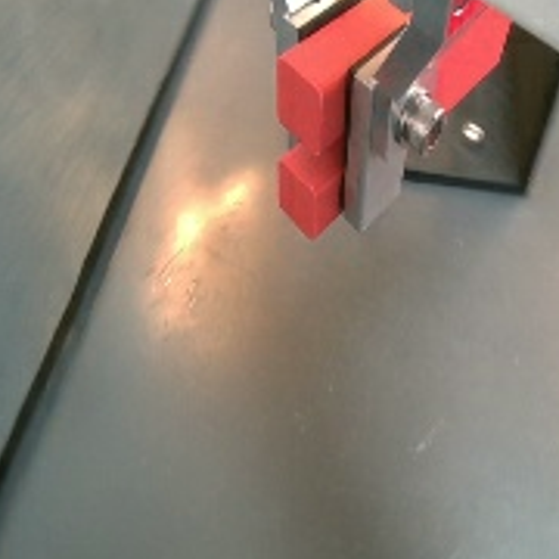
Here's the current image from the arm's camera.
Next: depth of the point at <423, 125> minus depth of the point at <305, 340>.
Approx. -5 in
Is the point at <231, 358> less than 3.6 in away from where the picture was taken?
No
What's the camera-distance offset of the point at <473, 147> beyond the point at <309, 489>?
Approx. 3 in
